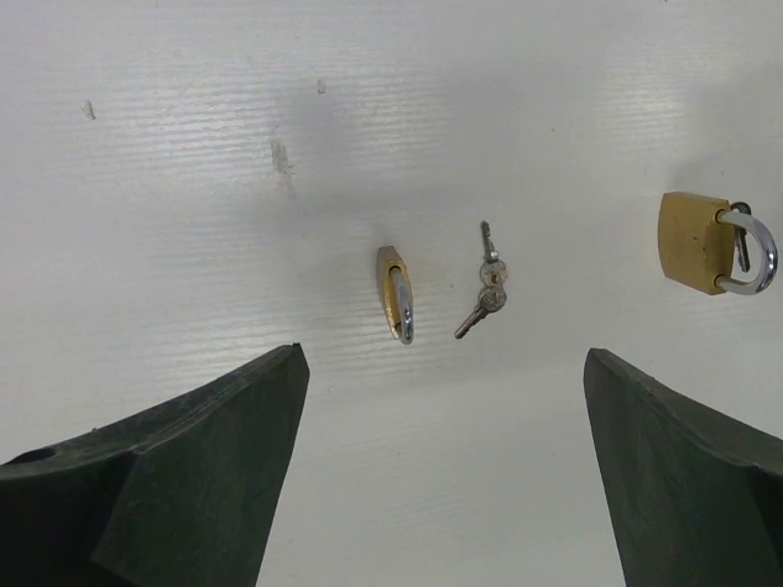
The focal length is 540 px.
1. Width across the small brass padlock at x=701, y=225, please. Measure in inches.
around 1.8 inches
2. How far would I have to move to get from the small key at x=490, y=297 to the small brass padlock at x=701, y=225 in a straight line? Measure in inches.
around 4.3 inches
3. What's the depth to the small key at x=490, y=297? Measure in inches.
around 11.0 inches
